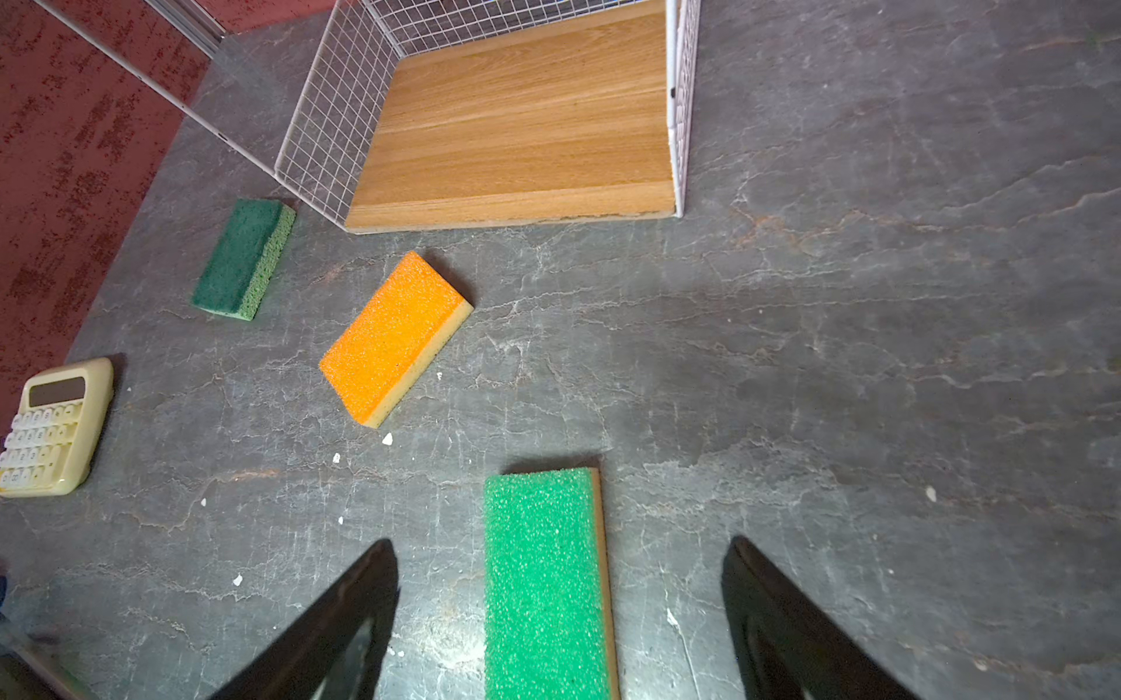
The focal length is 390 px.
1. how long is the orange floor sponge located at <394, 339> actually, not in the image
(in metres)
0.115 metres
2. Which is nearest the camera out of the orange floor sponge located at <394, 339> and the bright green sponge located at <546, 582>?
the bright green sponge
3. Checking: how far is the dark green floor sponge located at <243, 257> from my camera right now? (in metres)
0.387 metres
